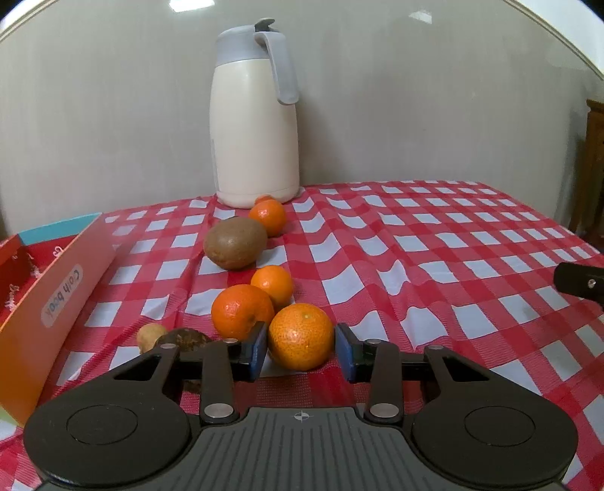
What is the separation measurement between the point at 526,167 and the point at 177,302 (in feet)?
2.866

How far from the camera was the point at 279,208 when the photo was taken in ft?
0.998

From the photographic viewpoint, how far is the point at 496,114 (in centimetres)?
49.4

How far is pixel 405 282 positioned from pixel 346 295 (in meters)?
0.049

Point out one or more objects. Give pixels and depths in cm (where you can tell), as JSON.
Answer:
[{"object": "cream jug", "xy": [254, 128], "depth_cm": 33.6}, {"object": "orange box", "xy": [56, 302]}, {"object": "kiwi", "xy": [236, 243], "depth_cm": 24.1}]

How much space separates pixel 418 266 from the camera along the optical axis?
9.72 inches

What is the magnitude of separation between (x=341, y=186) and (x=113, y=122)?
1.474ft

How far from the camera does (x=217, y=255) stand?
242 millimetres

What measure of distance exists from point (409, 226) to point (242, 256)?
20.7cm

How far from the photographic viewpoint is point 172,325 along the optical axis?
19.0 centimetres

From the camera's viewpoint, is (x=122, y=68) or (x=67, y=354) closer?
(x=67, y=354)

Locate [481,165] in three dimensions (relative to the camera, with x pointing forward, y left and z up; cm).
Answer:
(55.6, -43.6, 23.2)

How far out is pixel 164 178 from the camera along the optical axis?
0.476 meters

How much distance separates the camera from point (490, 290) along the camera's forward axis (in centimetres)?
21.2

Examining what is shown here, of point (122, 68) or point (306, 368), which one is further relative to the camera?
point (122, 68)

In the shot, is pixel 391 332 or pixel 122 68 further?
pixel 122 68

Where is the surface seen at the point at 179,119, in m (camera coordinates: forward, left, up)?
(0.429, 0.218, 0.253)

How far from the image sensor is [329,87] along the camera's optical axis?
1.448ft
